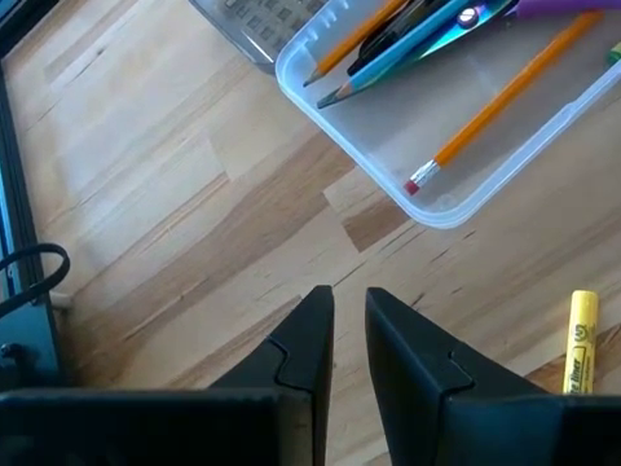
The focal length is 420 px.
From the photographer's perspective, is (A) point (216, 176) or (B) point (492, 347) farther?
(A) point (216, 176)

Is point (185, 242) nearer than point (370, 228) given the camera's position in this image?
No

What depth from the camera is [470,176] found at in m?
0.206

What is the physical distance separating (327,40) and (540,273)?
6.32 inches

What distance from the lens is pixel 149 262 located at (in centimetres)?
28.4

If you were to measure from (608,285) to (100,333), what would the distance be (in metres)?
0.296

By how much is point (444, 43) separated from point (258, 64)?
10.8cm

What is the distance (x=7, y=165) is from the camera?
36.8cm

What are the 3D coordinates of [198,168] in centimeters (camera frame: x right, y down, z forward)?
(-7.6, -4.3, 28.6)

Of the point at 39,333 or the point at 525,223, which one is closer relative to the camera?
the point at 525,223

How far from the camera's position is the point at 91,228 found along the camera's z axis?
0.318 m

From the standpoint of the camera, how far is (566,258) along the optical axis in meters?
0.180

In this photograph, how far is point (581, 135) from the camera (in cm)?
18.9

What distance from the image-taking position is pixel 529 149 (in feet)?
0.644

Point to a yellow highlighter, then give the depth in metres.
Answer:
(580, 339), 0.164 metres

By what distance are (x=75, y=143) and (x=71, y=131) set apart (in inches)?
0.60

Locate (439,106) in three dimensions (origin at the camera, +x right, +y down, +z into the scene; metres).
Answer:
(0.068, -0.067, 0.221)

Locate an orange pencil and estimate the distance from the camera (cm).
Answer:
(497, 109), 20.4 cm

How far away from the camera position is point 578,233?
18.0 centimetres
